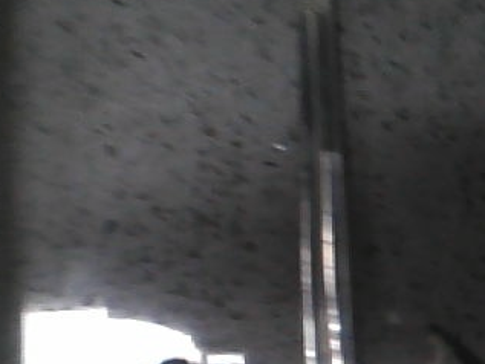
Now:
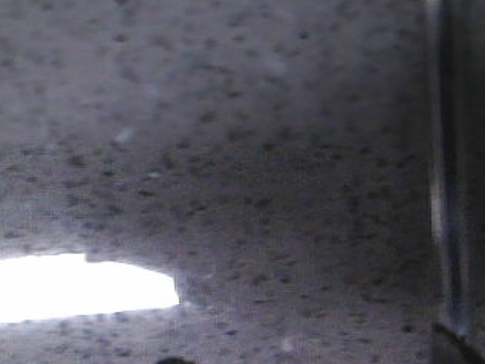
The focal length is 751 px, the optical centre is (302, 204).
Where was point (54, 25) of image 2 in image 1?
[201, 0]
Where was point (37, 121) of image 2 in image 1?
[177, 88]
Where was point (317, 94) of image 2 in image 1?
[438, 74]
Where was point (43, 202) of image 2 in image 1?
[176, 164]
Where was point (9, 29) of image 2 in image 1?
[160, 2]
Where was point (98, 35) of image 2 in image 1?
[240, 12]
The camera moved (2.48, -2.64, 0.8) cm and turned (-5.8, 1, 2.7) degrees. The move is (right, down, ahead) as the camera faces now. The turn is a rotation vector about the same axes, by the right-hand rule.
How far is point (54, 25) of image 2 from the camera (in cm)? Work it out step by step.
In image 1: (201, 0)
Lens distortion: small
With the camera's turn undone = (201, 0) rotated by (5.8, -1, -2.7) degrees = (172, -79)
Disparity in x = 172 - 54 = 118 px
Pixels from centre = 172 - 302 = -130 px
Depth = (focal length * move right - pixels from centre * move ahead) / disparity = (751 * 2.48 - (-130) * 0.8) / 118 = (1862.48 - (-104)) / 118 = 1966.48 / 118 = 16.7 cm
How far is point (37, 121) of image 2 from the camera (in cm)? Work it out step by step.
In image 1: (177, 88)
Lens distortion: small
With the camera's turn undone = (177, 88) rotated by (5.8, -1, -2.7) degrees = (153, 15)
Disparity in x = 153 - 37 = 116 px
Pixels from centre = 153 - 302 = -149 px
Depth = (focal length * move right - pixels from centre * move ahead) / disparity = (751 * 2.48 - (-149) * 0.8) / 116 = (1862.48 - (-119.2)) / 116 = 1981.68 / 116 = 17.1 cm
